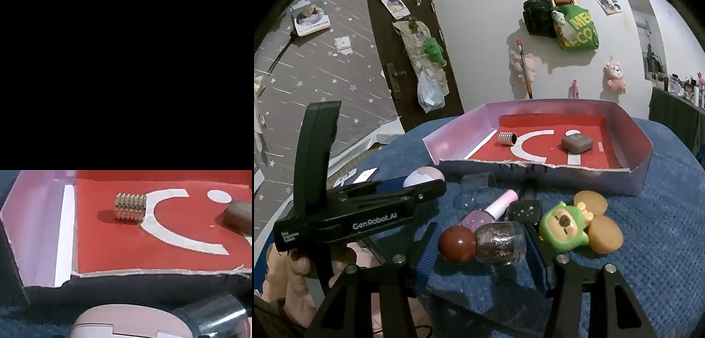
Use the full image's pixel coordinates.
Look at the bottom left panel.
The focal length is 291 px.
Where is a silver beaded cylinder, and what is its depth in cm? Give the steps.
Position in the image: (130, 206)
Endpoints: (114, 207), (145, 208)
Apparent size = sqrt((145 - 114)**2 + (208 - 207)**2) = 31 px
True size ~ 3.0 cm
Depth = focal length * true size / apparent size = 291 * 3.0 / 31 = 28.2 cm
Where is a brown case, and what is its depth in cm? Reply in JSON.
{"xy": [245, 215], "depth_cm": 28.7}
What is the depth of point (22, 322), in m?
0.178
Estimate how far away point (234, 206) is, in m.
0.300
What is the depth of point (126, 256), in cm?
23.9
